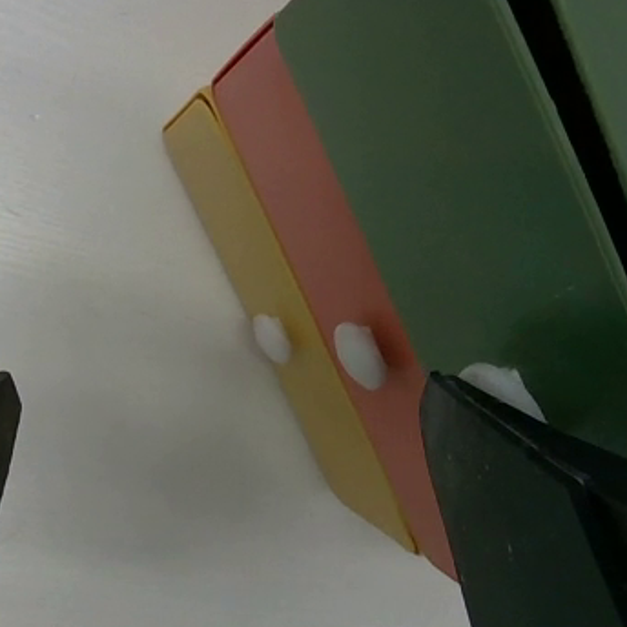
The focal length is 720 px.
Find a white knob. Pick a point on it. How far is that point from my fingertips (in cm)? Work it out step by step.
Where the fingertips would meet: at (214, 387), depth: about 14.9 cm
White knob: at (356, 349), depth: about 20.8 cm
Forward = object depth - fingertip depth = 20.8 - 14.9 = 5.9 cm
Right of the fingertips: about 4.1 cm
Down from the fingertips: about -0.3 cm
Total distance = sqrt(forward^2 + right^2 + down^2) = sqrt(5.9^2 + 4.1^2 + (-0.3)^2) = 7.2 cm
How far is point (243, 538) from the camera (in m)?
0.322
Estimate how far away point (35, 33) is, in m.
0.293
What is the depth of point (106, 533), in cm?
30.4
